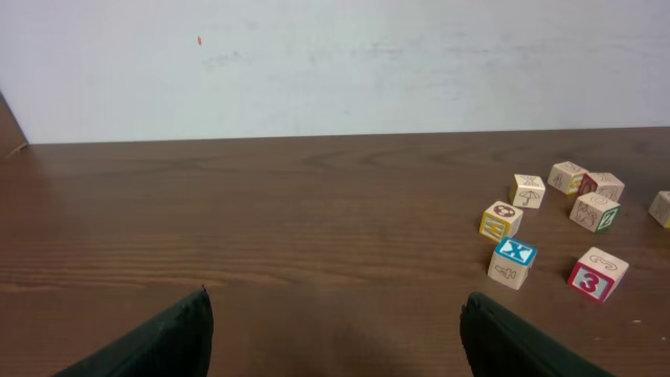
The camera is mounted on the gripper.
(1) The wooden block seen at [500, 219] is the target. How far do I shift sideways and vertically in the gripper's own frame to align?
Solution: Move the gripper 6.5 in to the right and 4.2 in down.
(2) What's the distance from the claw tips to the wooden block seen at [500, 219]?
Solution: My estimate: 11.8 in.
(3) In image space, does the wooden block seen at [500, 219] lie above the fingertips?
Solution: Yes.
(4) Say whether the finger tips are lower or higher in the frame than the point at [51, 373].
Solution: In the frame, the finger tips appear higher than the point at [51, 373].
